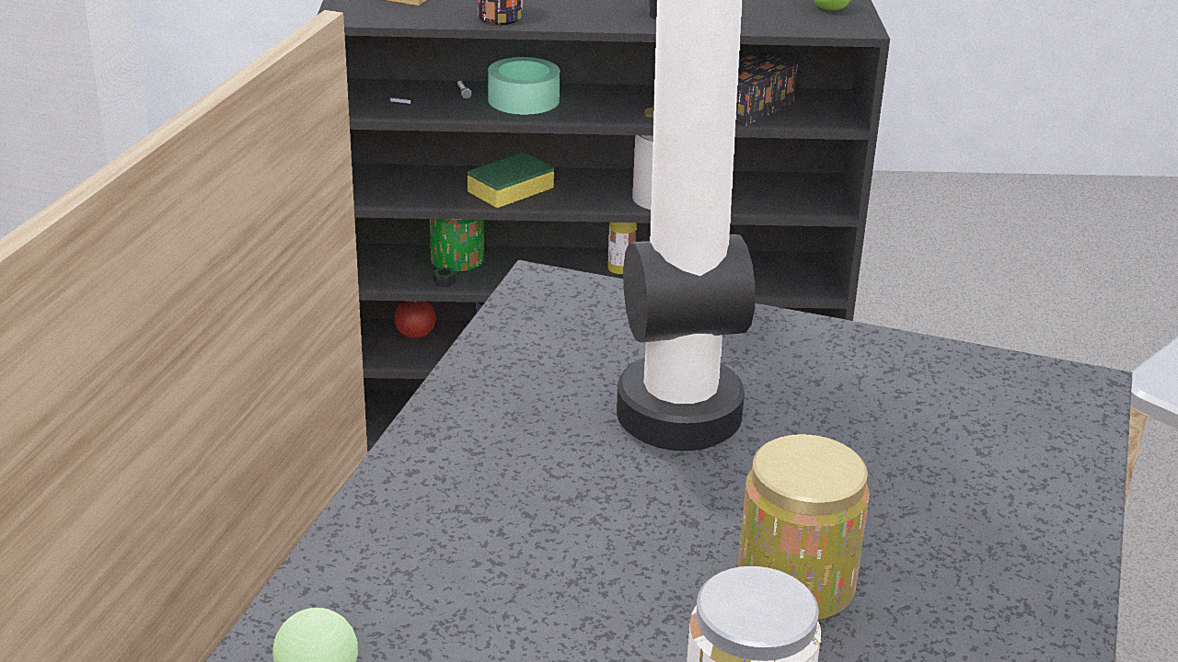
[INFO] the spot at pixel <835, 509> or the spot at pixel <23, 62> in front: The spot at pixel <835, 509>.
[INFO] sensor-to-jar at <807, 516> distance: 43.4 inches.
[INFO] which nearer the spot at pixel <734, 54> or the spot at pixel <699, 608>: The spot at pixel <699, 608>.
